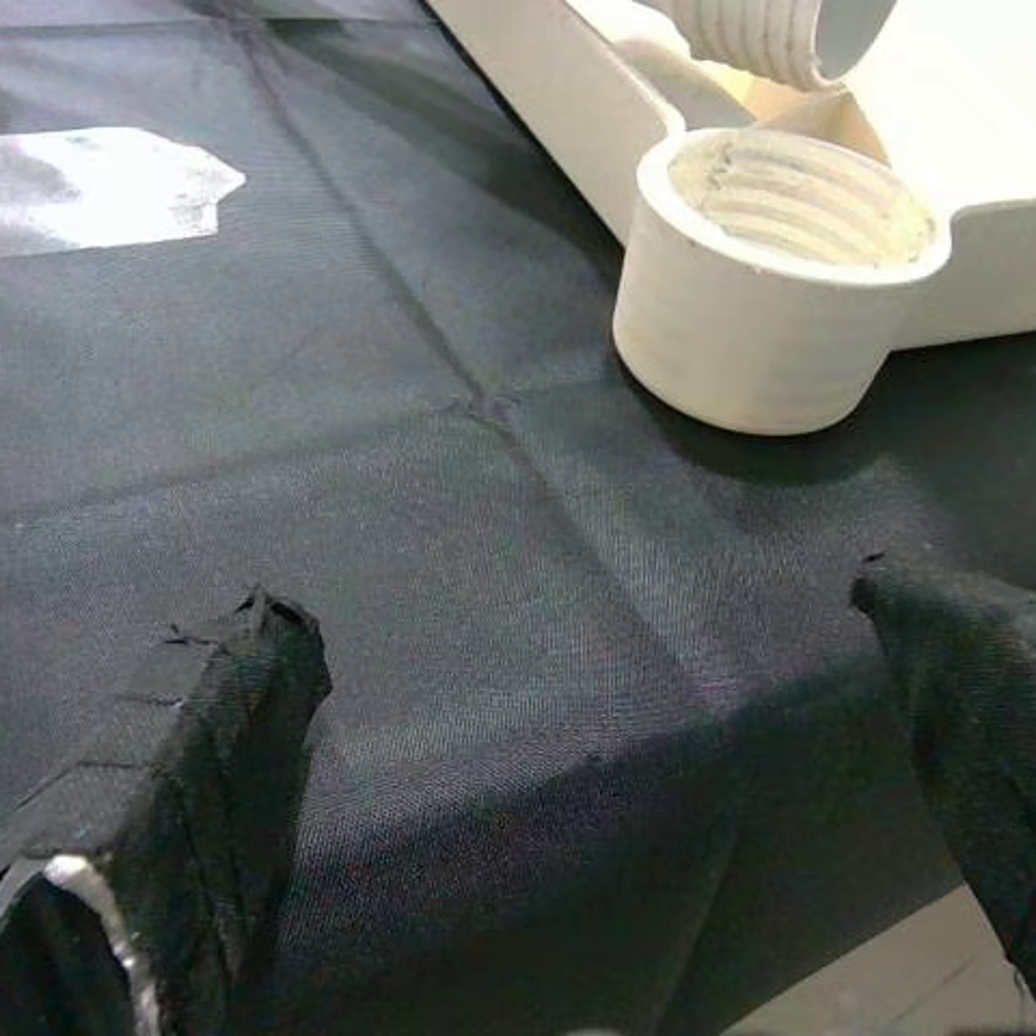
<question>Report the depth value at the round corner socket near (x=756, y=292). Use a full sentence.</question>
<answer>The range from the camera to the round corner socket near (x=756, y=292) is 14.2cm.</answer>
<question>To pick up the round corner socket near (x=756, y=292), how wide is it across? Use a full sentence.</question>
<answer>The round corner socket near (x=756, y=292) is roughly 5.1cm across.</answer>
